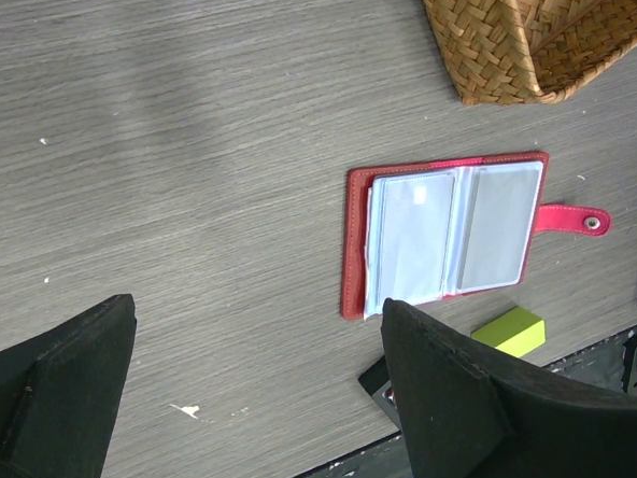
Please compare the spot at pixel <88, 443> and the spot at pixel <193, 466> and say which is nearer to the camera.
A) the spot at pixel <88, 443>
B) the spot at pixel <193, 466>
A

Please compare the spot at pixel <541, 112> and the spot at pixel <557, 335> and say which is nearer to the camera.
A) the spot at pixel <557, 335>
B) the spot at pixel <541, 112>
B

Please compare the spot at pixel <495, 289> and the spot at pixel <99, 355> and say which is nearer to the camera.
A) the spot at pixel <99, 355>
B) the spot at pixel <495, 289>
A

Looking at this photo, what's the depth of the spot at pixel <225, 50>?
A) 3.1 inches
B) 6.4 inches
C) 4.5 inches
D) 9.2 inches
D

